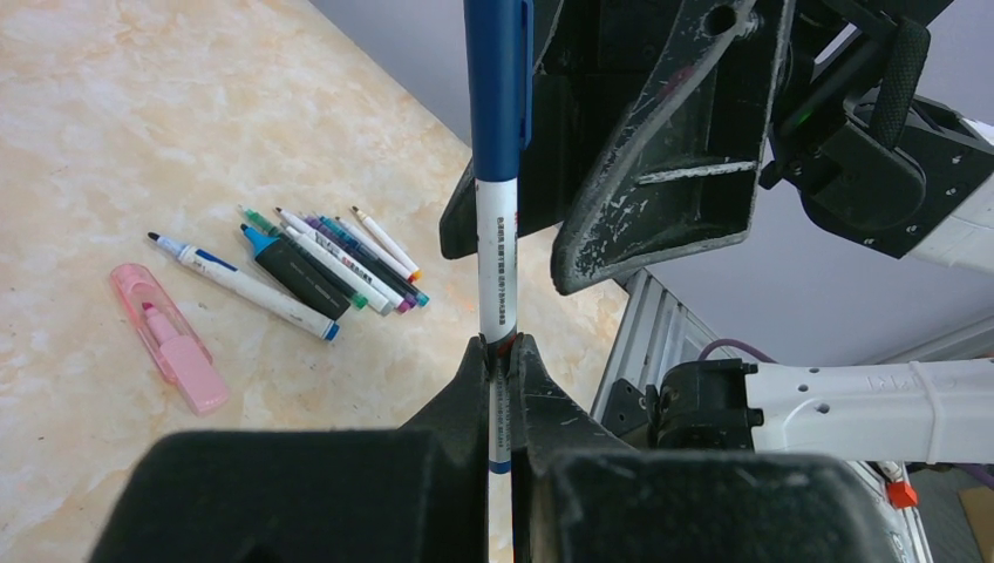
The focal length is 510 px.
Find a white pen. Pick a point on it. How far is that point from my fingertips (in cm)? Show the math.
Where the fingertips would meet: pixel (505, 347), depth ≈ 14.9 cm
White pen: pixel (191, 257), depth ≈ 34.0 cm
Forward = object depth - fingertip depth = 34.0 - 14.9 = 19.1 cm
Right of the fingertips ≈ -21.2 cm
Down from the fingertips ≈ -3.6 cm
Total distance = sqrt(forward^2 + right^2 + down^2) = sqrt(19.1^2 + (-21.2)^2 + (-3.6)^2) = 28.8 cm
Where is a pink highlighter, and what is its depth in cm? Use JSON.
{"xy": [177, 351], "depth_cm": 30.3}
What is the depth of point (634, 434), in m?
0.444
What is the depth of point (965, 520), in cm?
275.6
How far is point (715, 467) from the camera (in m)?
0.033
